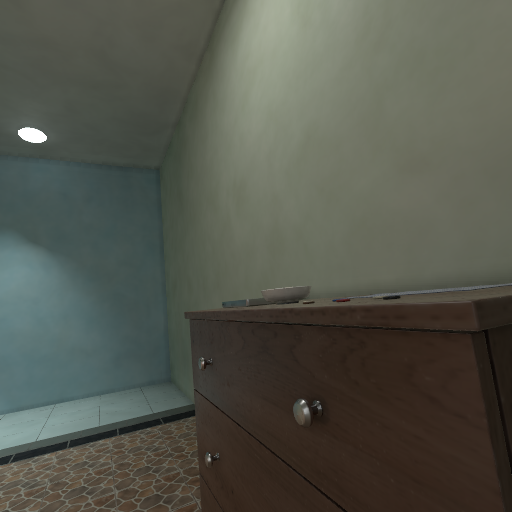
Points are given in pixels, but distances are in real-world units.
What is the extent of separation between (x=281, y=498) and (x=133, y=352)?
339.9 cm

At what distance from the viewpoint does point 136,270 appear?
366.6 centimetres

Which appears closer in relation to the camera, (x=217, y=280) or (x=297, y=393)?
(x=297, y=393)

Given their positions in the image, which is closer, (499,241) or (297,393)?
(297,393)

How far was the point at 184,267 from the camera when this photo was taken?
2906mm

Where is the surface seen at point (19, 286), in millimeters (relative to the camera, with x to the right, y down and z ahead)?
(-2397, 309, 3155)

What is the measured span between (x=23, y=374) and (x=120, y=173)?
2.366 m

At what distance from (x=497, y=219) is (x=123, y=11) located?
2243 millimetres

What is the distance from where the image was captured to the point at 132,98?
8.555 ft

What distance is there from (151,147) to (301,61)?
265.0 cm

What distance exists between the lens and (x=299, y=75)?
118.3 centimetres

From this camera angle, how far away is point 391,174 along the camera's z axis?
82.0 cm

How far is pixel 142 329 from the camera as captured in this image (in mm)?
3587

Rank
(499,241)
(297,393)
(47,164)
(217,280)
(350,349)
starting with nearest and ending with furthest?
(350,349) → (297,393) → (499,241) → (217,280) → (47,164)

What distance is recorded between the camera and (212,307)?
7.182 feet

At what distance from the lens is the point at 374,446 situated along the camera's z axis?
323 millimetres

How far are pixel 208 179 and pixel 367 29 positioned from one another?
1.477m

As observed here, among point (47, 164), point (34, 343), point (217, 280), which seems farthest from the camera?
point (47, 164)

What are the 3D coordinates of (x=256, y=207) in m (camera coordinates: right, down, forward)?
(0.002, -0.239, 1.535)

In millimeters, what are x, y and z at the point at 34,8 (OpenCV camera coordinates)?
(-1266, -1415, 1780)

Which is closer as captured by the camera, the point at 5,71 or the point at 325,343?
the point at 325,343

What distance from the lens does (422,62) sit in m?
0.735

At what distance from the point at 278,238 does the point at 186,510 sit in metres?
1.201
